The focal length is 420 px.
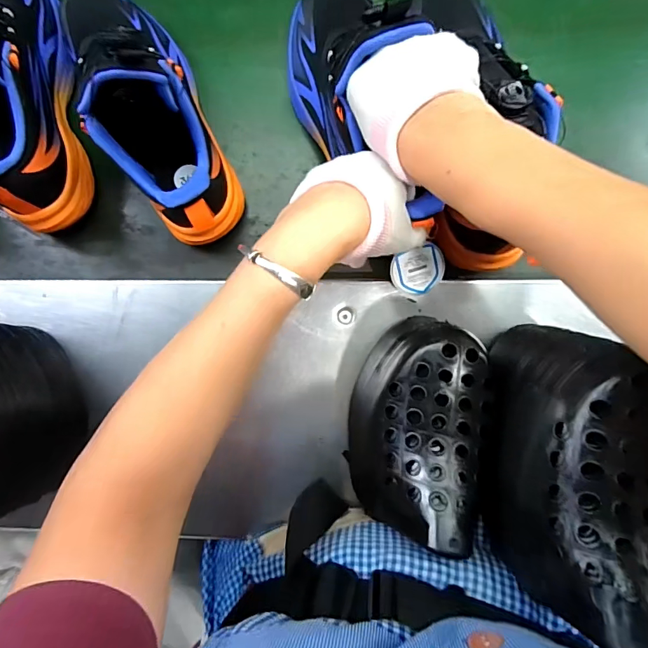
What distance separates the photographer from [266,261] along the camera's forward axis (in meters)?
0.247

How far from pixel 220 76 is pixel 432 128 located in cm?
26.0

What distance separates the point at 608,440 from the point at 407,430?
11.4 centimetres

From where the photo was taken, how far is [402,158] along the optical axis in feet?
0.870

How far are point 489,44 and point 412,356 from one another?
26.4 cm

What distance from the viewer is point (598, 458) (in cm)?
23.5

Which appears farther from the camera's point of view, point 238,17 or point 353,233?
point 238,17

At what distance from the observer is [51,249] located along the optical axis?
39.9 cm

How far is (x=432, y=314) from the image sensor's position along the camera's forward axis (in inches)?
15.43

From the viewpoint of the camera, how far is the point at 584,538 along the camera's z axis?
233 millimetres

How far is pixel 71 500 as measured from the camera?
22.3cm

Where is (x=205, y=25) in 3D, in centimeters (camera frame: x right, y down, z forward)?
(-11.8, -29.7, 39.0)

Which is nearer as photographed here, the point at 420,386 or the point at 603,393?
the point at 603,393

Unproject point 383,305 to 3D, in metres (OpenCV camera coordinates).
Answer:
(0.052, -0.018, 0.391)

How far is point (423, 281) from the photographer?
0.385m

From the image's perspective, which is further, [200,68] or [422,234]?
[200,68]

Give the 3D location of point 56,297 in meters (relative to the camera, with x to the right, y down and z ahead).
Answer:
(-0.258, -0.026, 0.385)

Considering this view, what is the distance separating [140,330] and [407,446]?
261mm

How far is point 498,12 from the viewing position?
0.412 metres

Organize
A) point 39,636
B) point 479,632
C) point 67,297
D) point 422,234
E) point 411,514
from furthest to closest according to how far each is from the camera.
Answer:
point 67,297 > point 422,234 > point 411,514 > point 479,632 > point 39,636

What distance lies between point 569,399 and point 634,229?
101mm

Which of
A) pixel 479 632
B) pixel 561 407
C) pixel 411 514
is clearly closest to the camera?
pixel 479 632

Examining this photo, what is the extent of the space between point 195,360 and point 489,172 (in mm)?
190
